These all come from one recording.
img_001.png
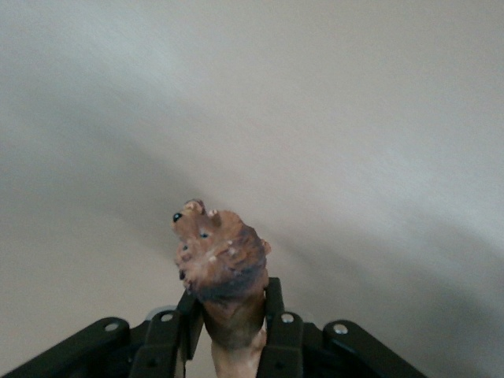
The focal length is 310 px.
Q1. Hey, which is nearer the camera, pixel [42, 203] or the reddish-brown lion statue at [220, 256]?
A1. The reddish-brown lion statue at [220, 256].

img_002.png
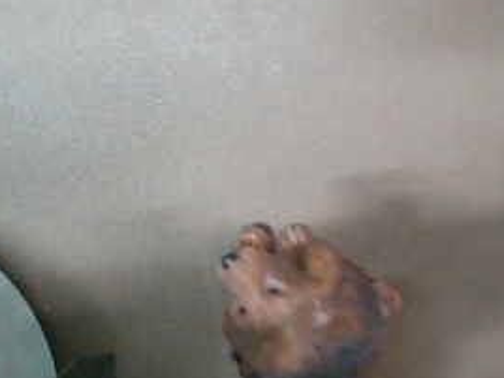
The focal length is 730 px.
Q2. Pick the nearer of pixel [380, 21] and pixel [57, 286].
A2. Pixel [380, 21].

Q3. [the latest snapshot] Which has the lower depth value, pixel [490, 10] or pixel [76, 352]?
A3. Pixel [490, 10].

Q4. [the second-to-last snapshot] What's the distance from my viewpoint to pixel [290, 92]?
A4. 0.238 m.

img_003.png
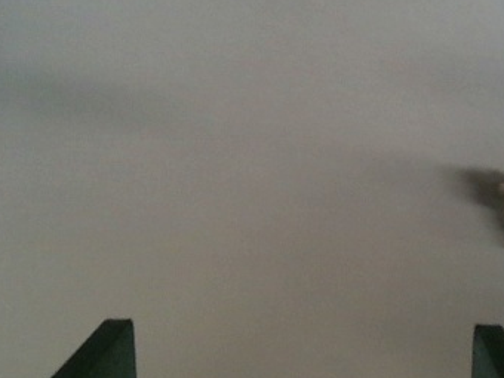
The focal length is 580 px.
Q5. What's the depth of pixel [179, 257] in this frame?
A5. 0.498 m.

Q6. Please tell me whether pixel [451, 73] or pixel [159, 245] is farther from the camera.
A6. Pixel [159, 245].

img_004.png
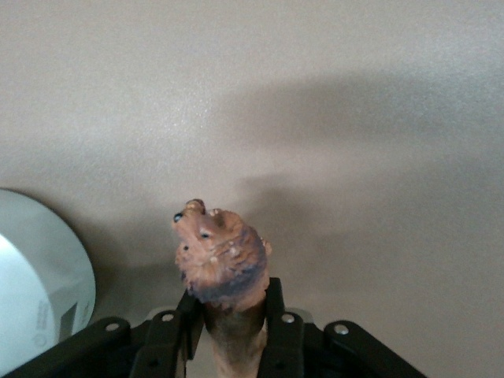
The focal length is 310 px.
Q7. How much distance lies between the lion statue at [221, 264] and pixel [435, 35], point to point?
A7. 0.146 m.

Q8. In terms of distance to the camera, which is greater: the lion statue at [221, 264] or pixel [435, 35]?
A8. Pixel [435, 35].

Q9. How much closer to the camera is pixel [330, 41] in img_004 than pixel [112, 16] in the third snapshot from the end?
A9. 0.069 m.

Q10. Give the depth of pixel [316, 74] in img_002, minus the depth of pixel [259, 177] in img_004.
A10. 0.040 m.

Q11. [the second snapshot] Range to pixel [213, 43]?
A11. 0.213 m.

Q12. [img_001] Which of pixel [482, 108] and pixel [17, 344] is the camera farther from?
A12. Pixel [17, 344].

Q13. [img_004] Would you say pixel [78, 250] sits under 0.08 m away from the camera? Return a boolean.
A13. False

